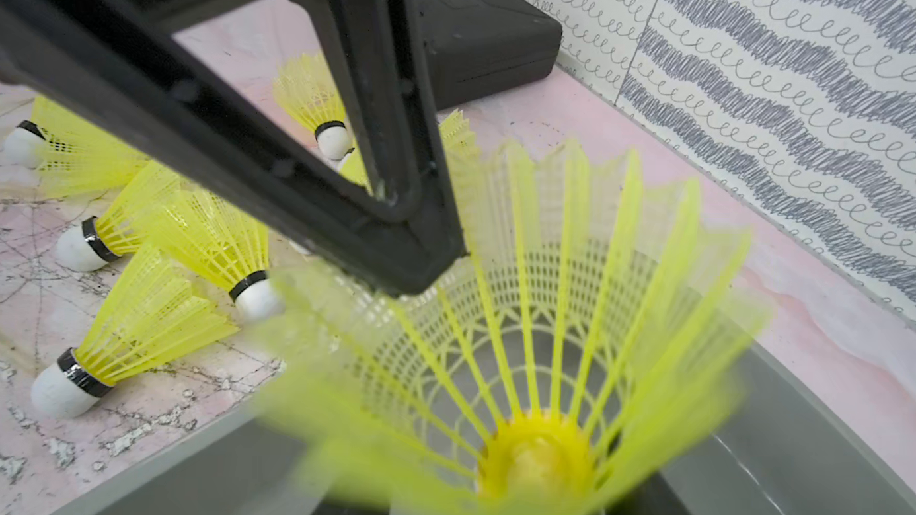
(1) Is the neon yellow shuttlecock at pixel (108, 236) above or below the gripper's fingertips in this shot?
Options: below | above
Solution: above
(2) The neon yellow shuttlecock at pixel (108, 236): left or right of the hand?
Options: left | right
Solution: left
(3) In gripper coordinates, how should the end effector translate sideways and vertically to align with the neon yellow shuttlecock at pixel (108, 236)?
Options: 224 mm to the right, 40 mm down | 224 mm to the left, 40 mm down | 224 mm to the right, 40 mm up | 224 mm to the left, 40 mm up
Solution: 224 mm to the left, 40 mm down
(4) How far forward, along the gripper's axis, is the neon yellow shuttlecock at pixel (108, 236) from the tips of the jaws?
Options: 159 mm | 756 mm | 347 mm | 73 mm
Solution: 159 mm
